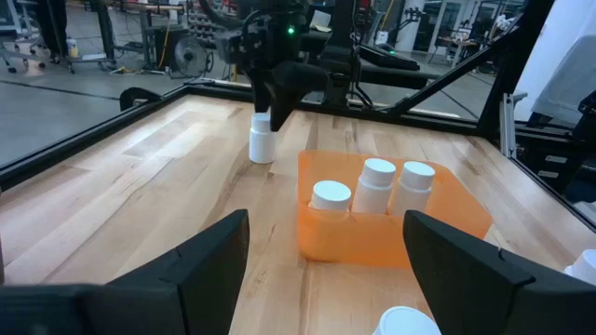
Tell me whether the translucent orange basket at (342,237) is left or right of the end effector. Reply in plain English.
From the hand's current position, the translucent orange basket at (342,237) is to the right.
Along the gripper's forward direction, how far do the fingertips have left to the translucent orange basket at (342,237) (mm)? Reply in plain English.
Depth-wise, along the approach, the translucent orange basket at (342,237) lies in front of the fingers by 150 mm.
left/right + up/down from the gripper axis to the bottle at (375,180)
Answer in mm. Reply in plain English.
The alignment correction needed for the bottle at (375,180) in the gripper frame is 73 mm right and 69 mm down.
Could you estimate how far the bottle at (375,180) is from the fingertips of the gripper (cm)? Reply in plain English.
The distance from the fingertips to the bottle at (375,180) is 23.8 cm.
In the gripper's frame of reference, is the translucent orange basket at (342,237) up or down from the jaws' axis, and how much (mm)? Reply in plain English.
The up/down offset of the translucent orange basket at (342,237) from the tool axis, in the gripper's frame, is 102 mm down.
